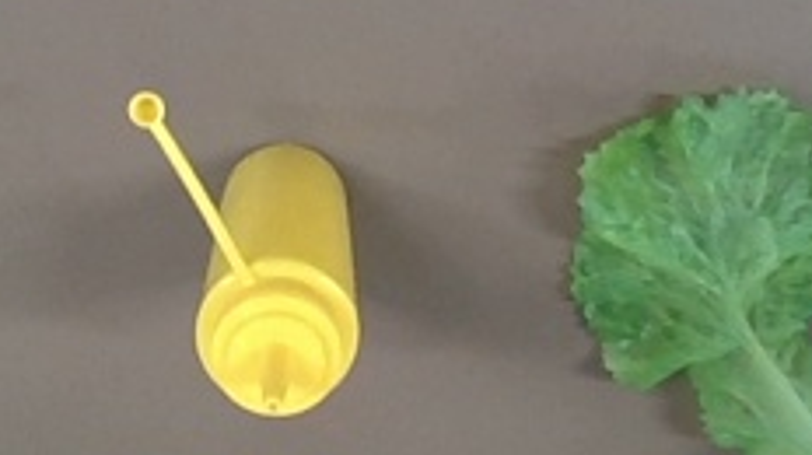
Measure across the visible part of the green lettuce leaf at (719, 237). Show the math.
True span ≈ 13.8 cm
Opposite edges: (710, 101), (733, 450)
Apparent span = √((733 − 710)² + (450 − 101)²) = 350 px
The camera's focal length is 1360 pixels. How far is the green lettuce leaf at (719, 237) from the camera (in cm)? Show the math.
Distance from the camera = focal length × true span ÷ apparent span = 1360 × 13.8 ÷ 350 = 53.6 cm
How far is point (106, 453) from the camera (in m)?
0.560
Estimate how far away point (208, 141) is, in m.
0.526
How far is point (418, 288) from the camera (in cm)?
53.8
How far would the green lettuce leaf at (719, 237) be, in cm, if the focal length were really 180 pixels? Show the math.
Distance from the camera = focal length × true span ÷ apparent span = 180 × 13.8 ÷ 350 = 7.1 cm
